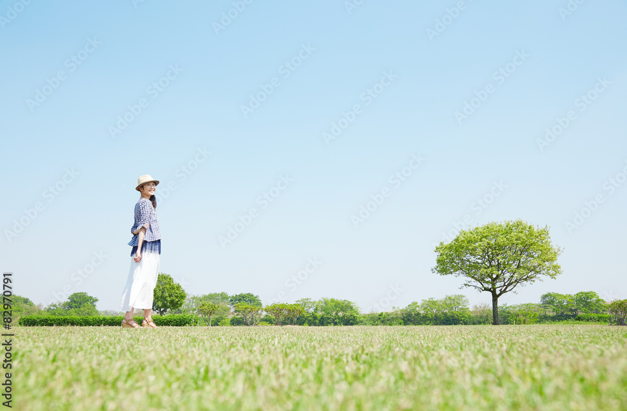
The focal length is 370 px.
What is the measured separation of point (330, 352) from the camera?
4.33m

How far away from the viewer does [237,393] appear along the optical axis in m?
2.41

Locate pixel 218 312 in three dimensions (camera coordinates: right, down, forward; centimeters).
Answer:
(-1955, 2214, 7679)

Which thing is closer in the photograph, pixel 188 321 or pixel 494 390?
pixel 494 390

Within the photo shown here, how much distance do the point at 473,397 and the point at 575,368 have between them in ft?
4.45

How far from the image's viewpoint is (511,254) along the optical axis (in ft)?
99.3

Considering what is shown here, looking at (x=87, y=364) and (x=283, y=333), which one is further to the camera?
(x=283, y=333)

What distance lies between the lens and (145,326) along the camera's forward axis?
1018 centimetres

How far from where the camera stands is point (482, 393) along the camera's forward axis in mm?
2457

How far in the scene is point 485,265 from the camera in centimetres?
3017

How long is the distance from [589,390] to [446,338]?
13.0ft

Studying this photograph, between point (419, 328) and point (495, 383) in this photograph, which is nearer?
point (495, 383)

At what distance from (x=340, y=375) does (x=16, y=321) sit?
26.5 metres

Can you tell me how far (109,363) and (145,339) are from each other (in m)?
2.47

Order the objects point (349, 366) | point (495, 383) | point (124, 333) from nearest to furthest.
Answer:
point (495, 383) < point (349, 366) < point (124, 333)

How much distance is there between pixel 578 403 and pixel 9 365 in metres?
4.42

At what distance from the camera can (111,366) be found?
3354 millimetres

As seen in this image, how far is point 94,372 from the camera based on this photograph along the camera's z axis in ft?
10.3

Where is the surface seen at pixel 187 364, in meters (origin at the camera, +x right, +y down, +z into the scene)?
(-1.17, 1.48, 3.46)

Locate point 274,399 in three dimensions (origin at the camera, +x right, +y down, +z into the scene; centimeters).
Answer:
(-24, 120, 228)

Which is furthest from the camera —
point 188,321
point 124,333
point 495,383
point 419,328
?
point 188,321

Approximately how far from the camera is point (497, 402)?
87.7 inches

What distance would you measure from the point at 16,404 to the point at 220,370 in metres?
1.43
